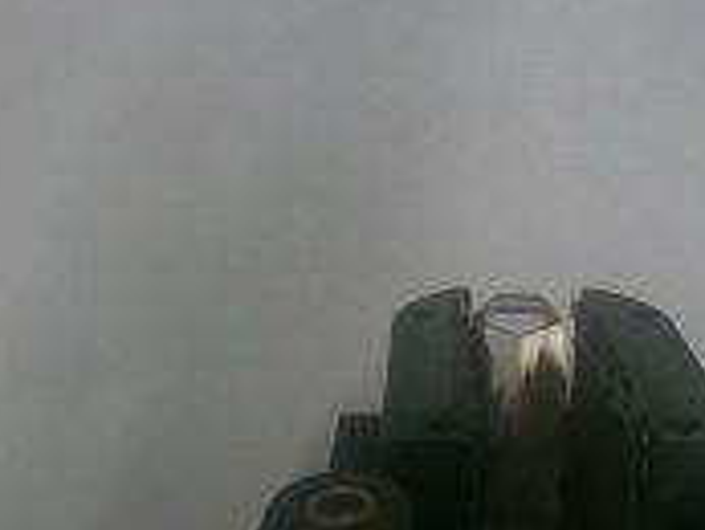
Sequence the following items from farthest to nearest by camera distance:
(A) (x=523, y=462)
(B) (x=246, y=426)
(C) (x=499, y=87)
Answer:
1. (C) (x=499, y=87)
2. (B) (x=246, y=426)
3. (A) (x=523, y=462)

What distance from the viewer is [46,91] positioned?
16.1cm

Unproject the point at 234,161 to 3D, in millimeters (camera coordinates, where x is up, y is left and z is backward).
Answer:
(17, 19, -150)

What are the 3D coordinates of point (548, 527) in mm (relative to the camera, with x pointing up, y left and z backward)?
(-27, -20, -88)

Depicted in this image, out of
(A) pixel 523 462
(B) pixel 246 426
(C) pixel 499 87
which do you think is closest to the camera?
(A) pixel 523 462

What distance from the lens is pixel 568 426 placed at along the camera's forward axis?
9.0 cm

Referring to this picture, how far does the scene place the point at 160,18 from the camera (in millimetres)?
166

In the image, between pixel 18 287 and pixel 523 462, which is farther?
pixel 18 287

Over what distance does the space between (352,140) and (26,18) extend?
0.216ft

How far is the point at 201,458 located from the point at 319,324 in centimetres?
2.6

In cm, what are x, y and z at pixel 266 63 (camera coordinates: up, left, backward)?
(3.5, 1.4, -15.9)

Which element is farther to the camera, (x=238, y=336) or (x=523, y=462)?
(x=238, y=336)

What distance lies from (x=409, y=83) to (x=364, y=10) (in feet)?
0.060

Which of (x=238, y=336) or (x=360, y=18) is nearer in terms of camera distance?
(x=238, y=336)

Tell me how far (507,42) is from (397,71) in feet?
0.065

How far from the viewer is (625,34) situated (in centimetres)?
15.3

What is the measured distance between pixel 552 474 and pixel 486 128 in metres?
0.074

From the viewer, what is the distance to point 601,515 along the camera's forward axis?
0.080 metres

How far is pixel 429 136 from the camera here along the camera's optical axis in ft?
0.487

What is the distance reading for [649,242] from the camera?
13.5cm

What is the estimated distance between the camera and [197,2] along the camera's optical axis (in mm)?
167

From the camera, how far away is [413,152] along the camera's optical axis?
0.147m

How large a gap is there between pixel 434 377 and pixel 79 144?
93 millimetres
